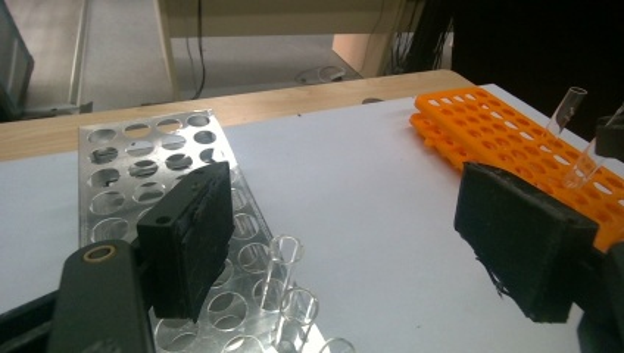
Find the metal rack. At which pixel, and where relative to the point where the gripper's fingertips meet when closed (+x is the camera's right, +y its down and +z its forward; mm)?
(140, 159), offset (-131, -14, 114)

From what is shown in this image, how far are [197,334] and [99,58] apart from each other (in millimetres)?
2195

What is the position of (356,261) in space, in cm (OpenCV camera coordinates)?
(3.9, 7.2, 27.4)

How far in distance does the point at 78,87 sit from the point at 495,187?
198.0 centimetres

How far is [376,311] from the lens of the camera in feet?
0.802

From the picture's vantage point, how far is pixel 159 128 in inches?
10.20

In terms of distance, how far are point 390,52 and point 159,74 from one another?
1299 mm

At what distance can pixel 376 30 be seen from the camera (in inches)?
64.86

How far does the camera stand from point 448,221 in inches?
12.69

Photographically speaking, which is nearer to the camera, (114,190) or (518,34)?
(114,190)

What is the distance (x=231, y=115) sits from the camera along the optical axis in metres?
0.438

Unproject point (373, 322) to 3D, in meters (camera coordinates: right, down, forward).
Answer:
(0.046, 0.109, 0.237)

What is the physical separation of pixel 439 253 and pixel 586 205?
0.144m

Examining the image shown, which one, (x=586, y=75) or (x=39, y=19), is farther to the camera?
(x=39, y=19)

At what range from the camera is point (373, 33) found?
1.660m

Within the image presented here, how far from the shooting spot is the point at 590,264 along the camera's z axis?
65 mm

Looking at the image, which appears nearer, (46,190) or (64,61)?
(46,190)

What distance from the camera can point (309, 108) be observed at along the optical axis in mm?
479
